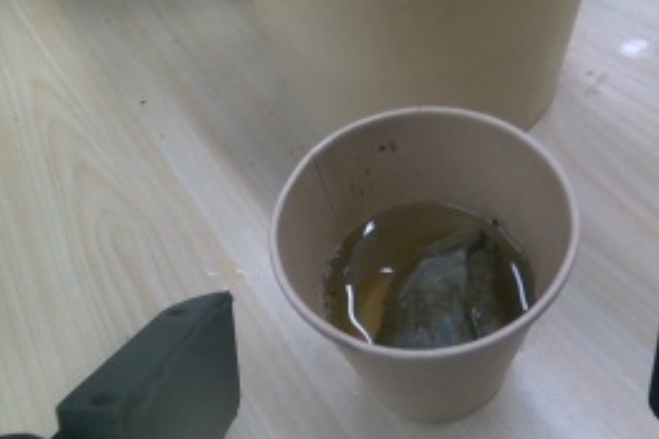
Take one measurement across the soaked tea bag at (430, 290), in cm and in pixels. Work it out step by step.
Real span ~ 2.9 cm
Opposite edges: (393, 294), (494, 285)
Apparent span = sqrt((494 - 393)**2 + (294 - 285)**2) = 101 px
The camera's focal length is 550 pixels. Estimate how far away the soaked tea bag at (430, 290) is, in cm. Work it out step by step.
Depth = focal length * real span / apparent span = 550 * 2.9 / 101 = 15.8 cm
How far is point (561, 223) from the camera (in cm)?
13.4
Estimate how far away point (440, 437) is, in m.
0.185
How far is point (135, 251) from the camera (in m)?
0.239
